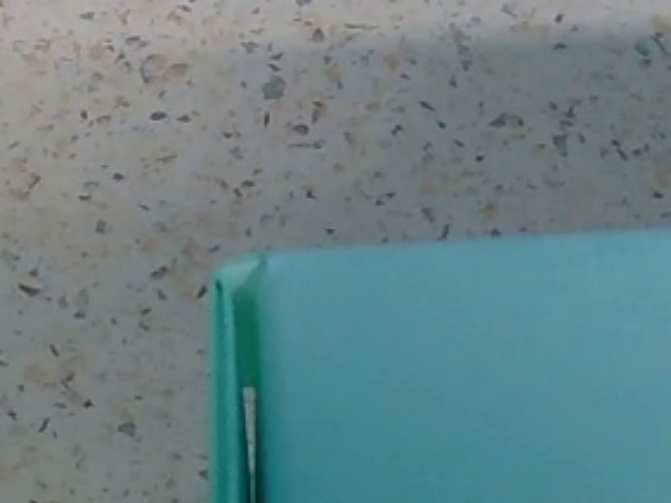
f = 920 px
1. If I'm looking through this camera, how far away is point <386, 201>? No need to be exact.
17 centimetres
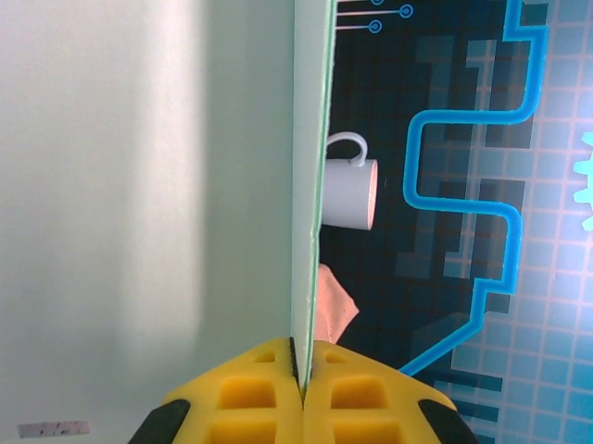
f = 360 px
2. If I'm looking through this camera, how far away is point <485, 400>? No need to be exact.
49 centimetres
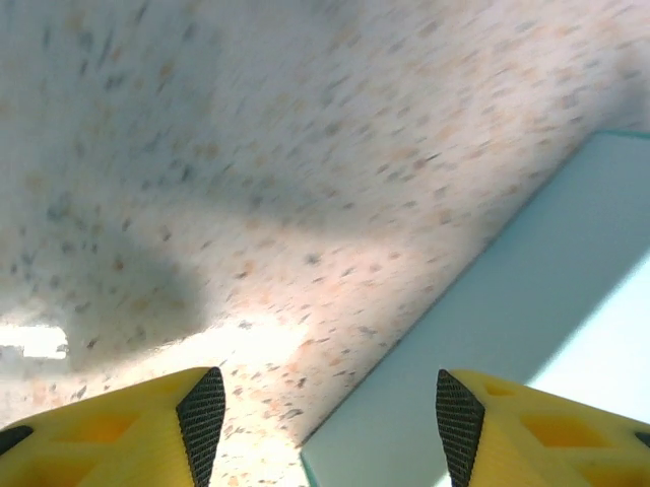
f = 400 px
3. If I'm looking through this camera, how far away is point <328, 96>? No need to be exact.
10 centimetres
